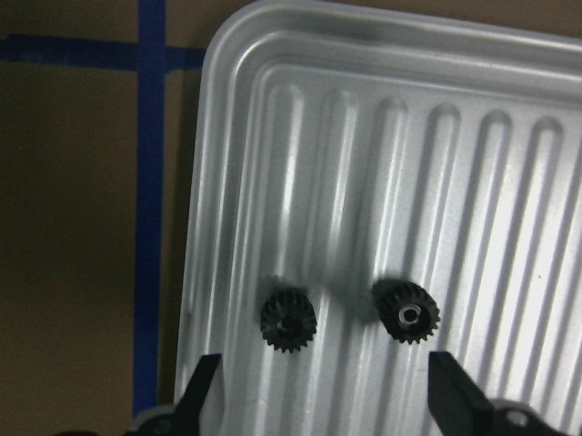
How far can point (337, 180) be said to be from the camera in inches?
6.42

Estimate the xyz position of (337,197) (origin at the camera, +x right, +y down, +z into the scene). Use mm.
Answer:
(17, -8, 164)

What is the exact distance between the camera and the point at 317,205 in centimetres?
16.5

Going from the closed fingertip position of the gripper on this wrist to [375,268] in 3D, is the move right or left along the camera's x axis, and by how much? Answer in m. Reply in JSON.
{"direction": "right", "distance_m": 0.021}

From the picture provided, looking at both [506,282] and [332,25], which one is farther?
[506,282]

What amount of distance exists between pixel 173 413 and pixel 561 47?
0.18 meters

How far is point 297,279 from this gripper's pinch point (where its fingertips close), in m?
0.04

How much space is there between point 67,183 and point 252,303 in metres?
0.09

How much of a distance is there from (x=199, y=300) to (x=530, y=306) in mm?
135

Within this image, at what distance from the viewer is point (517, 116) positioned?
161 millimetres

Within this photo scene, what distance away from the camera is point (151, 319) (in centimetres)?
17.1

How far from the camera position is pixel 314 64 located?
155 millimetres

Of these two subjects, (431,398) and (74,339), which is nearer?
(431,398)

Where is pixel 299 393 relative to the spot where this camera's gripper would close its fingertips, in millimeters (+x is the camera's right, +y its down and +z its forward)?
(-9, 16, 18)

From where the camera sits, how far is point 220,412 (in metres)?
0.15

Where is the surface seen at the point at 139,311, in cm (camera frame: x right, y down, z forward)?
(-6.2, 3.8, 17.1)

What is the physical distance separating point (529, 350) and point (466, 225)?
6.2 cm

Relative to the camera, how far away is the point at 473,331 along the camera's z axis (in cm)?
17.5

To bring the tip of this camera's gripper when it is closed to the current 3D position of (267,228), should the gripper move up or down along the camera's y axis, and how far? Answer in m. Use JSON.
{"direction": "up", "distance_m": 0.054}

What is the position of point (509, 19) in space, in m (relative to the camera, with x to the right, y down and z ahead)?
(0.080, -0.074, 0.156)

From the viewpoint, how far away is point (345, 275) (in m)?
0.17

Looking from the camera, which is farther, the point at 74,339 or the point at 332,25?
the point at 74,339

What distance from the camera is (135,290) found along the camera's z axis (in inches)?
6.66

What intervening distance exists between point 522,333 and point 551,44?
0.11m

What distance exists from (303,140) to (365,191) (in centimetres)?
3.1
